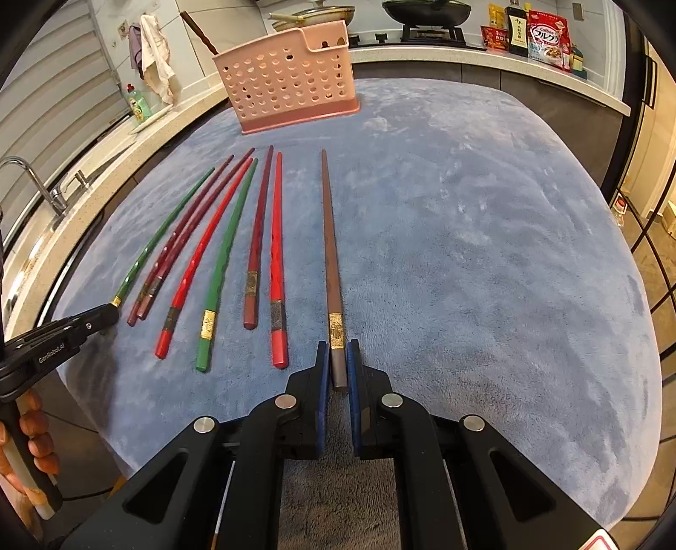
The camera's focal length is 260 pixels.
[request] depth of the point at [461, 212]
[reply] 174 millimeters
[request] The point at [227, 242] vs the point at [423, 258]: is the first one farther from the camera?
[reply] yes
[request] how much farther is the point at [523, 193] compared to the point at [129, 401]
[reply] 47 millimeters
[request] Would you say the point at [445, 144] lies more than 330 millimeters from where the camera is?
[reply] no
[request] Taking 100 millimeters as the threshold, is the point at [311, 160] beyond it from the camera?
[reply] yes
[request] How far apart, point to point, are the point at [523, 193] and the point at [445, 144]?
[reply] 99 millimeters
